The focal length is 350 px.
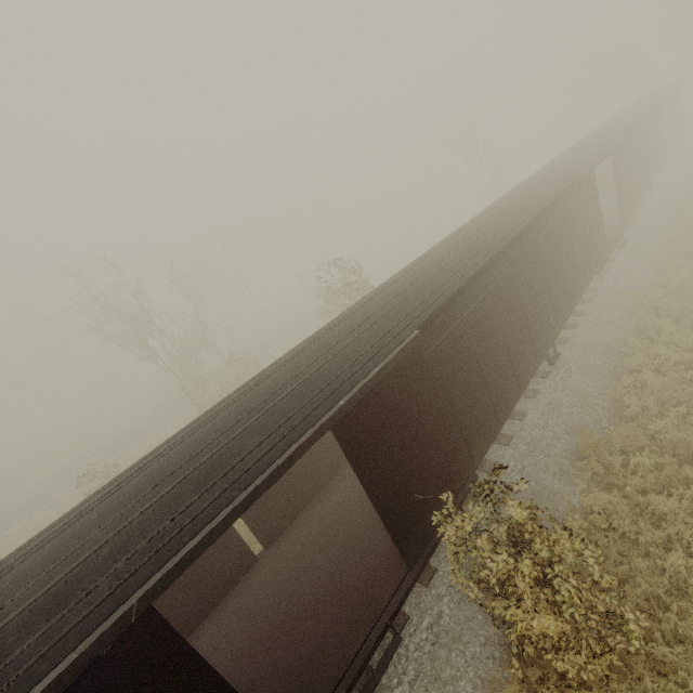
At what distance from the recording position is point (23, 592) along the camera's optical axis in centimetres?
386

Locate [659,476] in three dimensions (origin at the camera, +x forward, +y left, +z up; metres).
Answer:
(7.19, -6.51, -2.71)

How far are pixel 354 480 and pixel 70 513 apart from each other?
571 cm

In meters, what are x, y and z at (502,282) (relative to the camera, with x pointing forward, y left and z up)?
(8.54, -3.86, 1.59)

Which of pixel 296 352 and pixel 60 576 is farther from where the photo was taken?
pixel 296 352

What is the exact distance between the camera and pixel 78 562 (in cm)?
394

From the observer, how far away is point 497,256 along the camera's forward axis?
8289mm

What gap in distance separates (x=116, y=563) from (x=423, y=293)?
21.7 ft

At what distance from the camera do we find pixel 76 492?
837 inches

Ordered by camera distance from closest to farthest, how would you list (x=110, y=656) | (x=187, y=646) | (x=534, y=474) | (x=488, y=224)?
(x=110, y=656)
(x=187, y=646)
(x=534, y=474)
(x=488, y=224)

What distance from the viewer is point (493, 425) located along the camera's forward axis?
8.11 metres

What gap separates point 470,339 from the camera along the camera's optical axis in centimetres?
748

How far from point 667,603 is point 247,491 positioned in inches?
286

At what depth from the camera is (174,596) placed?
6789 millimetres

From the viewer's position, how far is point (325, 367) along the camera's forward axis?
608 centimetres

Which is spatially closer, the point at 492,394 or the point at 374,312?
the point at 374,312

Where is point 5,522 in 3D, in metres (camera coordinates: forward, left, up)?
(21.17, 20.81, -10.75)

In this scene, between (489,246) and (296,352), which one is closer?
(296,352)

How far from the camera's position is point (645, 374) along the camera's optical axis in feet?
30.8

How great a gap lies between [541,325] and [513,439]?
3359 millimetres

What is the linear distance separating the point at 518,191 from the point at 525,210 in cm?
393

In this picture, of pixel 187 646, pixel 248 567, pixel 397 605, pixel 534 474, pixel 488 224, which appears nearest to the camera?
pixel 187 646
